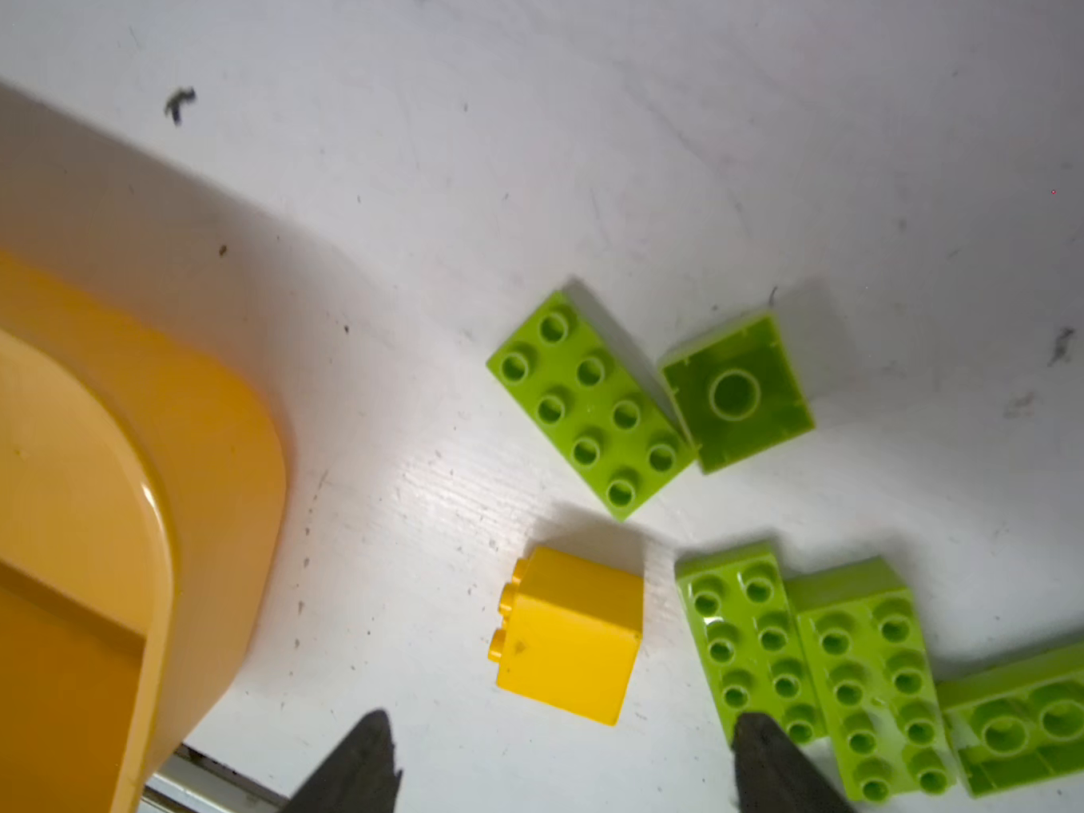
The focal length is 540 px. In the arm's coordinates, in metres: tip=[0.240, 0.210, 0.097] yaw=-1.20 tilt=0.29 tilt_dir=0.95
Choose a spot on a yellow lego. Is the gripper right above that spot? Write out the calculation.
Yellow lego: at (573, 604)
Where the gripper would land: (595, 530)
Gap right in the picture ≈ -0.004 m
Gap up in the picture ≈ -0.011 m
Picture right, in the arm's axes = (cos(yaw), sin(yaw)) = (cos(-1.20), sin(-1.20)) = (0.362, -0.932)
Picture up, in the arm's axes = (-sin(yaw), cos(yaw)) = (0.932, 0.362)
Move = gap right × picture right + gap up × picture up = -0.004 × (0.362, -0.932) + (-0.011) × (0.932, 0.362) = (-0.012, 0.000) m
Goal = tip + move = (0.240, 0.210) + (-0.012, 0.000) = (0.228, 0.210) m
Length of the move = √((-0.012)² + 0.000²) = 0.012 m
Lined up (within 0.02 m)? 0.012 < 0.02, so yes
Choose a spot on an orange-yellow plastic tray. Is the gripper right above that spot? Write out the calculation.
Orange-yellow plastic tray: at (18, 621)
Where the gripper would land: (595, 530)
Gap right in the picture ≈ -0.231 m
Gap up in the picture ≈ -0.048 m
Picture right, in the arm's axes = (cos(yaw), sin(yaw)) = (cos(-1.20), sin(-1.20)) = (0.362, -0.932)
Picture up, in the arm's axes = (-sin(yaw), cos(yaw)) = (0.932, 0.362)
Move = gap right × picture right + gap up × picture up = -0.231 × (0.362, -0.932) + (-0.048) × (0.932, 0.362) = (-0.128, 0.198) m
Goal = tip + move = (0.240, 0.210) + (-0.128, 0.198) = (0.112, 0.408) m
Length of the move = √((-0.128)² + 0.198²) = 0.236 m
Lined up (within 0.02 m)? 0.236 ≥ 0.02, so no
